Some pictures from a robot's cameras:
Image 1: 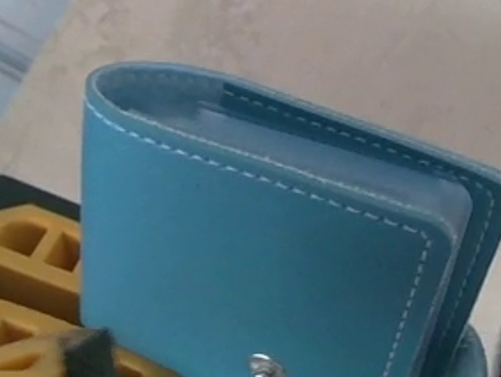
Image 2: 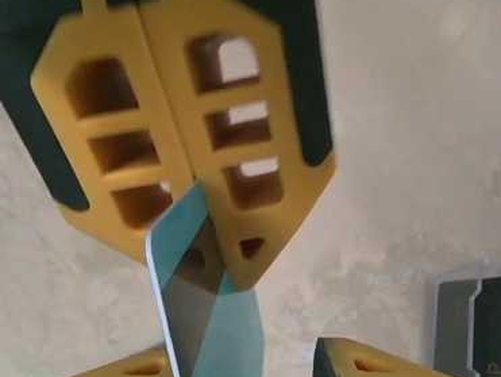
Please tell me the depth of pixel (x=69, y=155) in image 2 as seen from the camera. 8.9 centimeters, roughly.
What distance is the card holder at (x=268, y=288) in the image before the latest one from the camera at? 12.9 centimeters from the camera.
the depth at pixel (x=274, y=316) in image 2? I'd say 37.0 centimeters.
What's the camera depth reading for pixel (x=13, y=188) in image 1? It's roughly 19.0 centimeters from the lens.
